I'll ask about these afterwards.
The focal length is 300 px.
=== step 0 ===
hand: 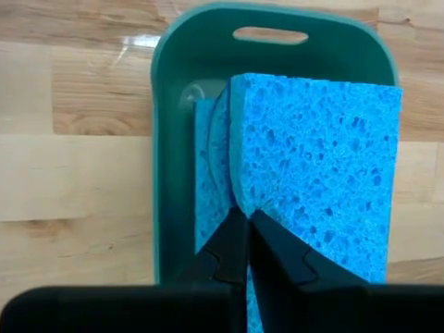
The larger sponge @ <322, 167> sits 0.104 m from the camera.
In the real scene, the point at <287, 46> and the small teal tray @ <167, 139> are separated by 0.078 m, point to point.
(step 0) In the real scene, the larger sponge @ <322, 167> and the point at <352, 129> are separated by 0.017 m, point to point.
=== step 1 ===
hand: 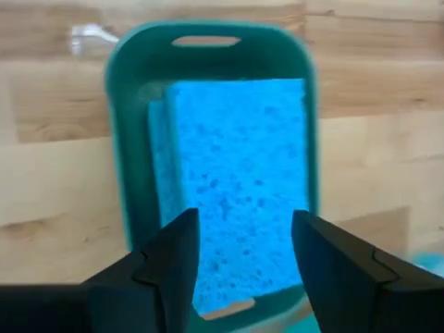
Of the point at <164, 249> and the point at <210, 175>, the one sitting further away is the point at <210, 175>.
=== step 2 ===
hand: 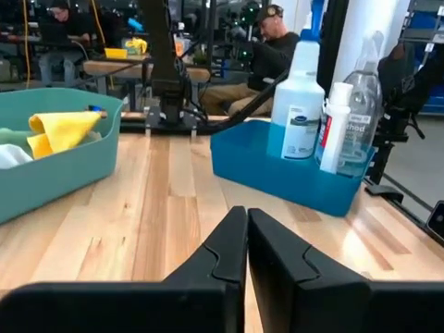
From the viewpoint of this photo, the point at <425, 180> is 2.708 m away.
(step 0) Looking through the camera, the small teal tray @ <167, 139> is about 0.163 m away.
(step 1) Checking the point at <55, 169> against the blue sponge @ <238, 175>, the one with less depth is the blue sponge @ <238, 175>.
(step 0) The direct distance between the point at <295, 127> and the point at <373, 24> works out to 0.139 m.
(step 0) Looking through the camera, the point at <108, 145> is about 0.159 m away.
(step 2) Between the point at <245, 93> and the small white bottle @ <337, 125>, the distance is 2.250 m.
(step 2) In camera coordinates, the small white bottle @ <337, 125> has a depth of 0.425 m.
